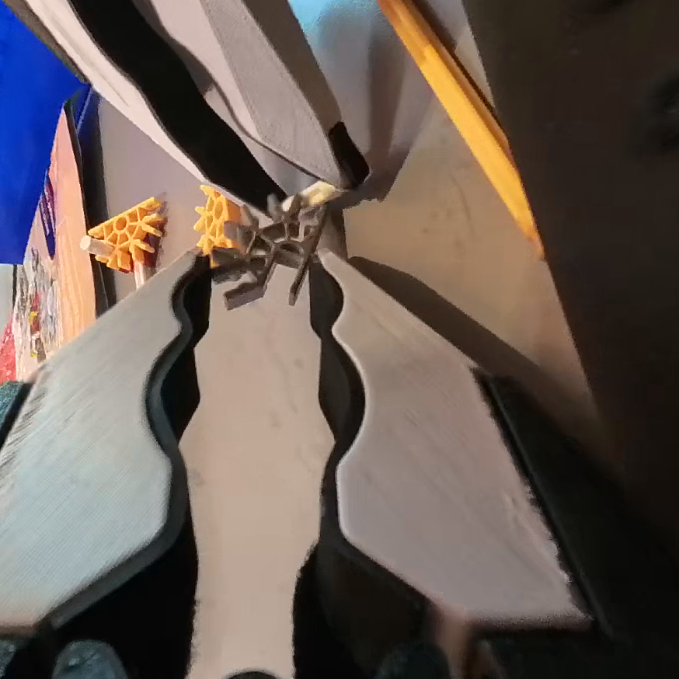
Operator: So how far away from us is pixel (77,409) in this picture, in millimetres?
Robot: 85mm
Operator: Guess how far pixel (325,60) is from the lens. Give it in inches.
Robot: 6.6in
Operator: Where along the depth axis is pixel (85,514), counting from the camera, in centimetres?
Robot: 7.1cm
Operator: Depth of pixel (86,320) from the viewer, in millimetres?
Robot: 291mm
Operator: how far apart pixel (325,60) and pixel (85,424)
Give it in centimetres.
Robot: 12.6cm
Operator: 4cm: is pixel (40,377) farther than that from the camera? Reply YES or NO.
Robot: YES
